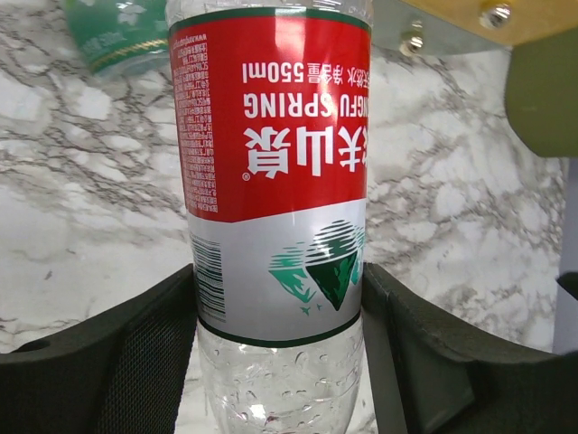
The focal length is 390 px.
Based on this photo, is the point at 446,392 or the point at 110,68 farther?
the point at 110,68

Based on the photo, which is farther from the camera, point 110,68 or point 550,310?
point 550,310

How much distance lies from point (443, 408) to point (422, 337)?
0.048 feet

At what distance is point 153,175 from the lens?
0.957 ft

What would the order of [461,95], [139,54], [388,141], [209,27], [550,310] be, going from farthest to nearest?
[550,310]
[461,95]
[388,141]
[139,54]
[209,27]

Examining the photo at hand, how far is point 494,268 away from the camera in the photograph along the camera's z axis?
585 mm

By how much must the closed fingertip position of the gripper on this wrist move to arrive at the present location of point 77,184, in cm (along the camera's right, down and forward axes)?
(-13.8, -4.2, 11.5)

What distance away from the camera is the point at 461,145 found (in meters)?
0.520

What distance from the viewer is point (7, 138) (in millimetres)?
241

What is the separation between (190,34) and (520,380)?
10.0cm

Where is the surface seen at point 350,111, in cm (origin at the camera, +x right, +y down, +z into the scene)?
(1.7, -2.9, 10.8)

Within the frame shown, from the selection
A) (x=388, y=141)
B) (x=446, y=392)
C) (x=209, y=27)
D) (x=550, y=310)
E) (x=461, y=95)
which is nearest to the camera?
(x=446, y=392)

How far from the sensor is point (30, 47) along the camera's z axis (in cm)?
24.5

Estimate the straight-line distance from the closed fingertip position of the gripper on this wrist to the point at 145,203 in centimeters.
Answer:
17.6

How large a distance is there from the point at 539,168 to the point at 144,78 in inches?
25.70

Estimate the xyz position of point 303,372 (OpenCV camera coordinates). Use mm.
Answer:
(5, 48, 120)

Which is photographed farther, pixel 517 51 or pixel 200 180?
pixel 517 51

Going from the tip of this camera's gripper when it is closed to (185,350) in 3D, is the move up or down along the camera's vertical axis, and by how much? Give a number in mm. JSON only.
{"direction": "down", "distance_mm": 22}

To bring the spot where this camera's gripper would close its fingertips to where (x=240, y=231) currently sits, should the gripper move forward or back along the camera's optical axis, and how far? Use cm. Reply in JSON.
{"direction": "back", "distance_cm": 4.1}

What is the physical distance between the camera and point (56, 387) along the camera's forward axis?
0.057 m

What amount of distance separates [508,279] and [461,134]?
25.9 cm

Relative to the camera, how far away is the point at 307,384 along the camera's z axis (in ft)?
0.400

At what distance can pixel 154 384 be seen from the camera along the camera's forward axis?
0.097 m

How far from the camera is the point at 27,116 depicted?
0.246 m

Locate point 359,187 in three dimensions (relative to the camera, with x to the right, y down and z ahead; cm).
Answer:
(2.1, -0.9, 11.7)

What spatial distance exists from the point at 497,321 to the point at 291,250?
61.1 centimetres

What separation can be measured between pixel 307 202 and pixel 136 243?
21.6 centimetres
